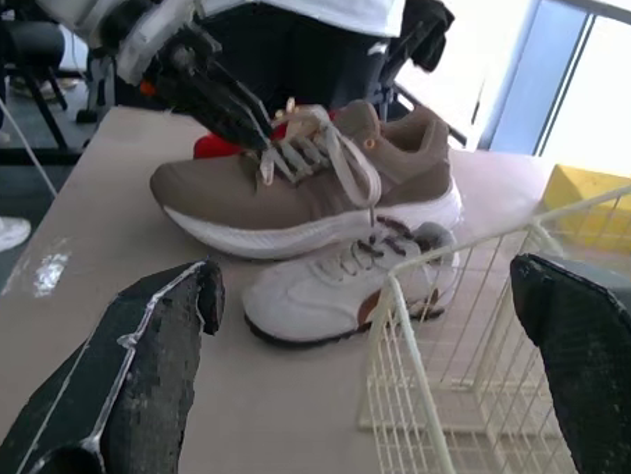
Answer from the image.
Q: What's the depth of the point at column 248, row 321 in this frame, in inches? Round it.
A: 15in
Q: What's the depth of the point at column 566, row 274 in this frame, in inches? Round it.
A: 3in
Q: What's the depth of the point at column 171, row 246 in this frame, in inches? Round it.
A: 18in
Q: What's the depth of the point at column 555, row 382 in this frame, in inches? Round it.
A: 4in
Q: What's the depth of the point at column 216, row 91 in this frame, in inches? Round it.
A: 16in
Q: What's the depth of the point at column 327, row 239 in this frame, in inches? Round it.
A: 18in
